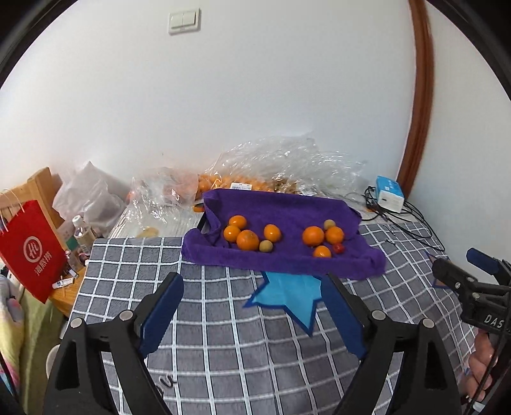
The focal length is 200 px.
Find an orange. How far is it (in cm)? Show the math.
Location: (313, 237)
Edges: (313, 226), (313, 246)
Size in the image = 246 - 226 = 20 px
Physical size: about 3.8 cm
Depth = focal length * physical size / size in the image = 200 * 3.8 / 20 = 38.0 cm
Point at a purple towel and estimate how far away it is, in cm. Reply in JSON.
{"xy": [293, 212], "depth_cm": 46.2}
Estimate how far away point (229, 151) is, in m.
0.49
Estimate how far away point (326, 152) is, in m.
0.51
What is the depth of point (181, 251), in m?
0.34
